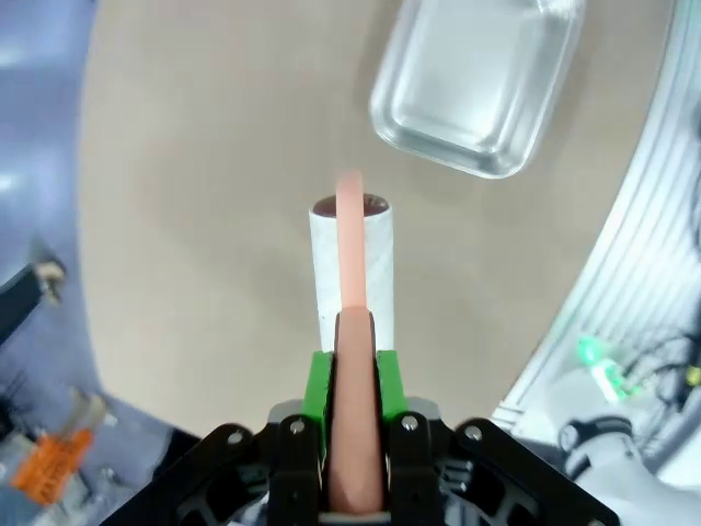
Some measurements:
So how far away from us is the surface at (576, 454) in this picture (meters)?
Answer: 0.460
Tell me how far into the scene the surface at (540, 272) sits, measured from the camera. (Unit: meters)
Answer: 0.375
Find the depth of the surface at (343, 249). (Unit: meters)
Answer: 0.166
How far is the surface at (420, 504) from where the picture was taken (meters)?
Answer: 0.076
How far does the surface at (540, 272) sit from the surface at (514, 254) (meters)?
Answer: 0.036
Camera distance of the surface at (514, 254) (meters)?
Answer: 0.373
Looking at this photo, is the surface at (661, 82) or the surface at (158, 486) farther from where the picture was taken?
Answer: surface at (661, 82)
